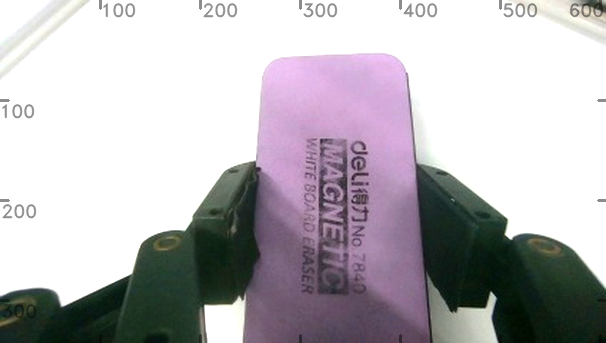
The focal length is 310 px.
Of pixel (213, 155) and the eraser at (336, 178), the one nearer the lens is the eraser at (336, 178).
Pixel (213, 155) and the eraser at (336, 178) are 3 inches apart.
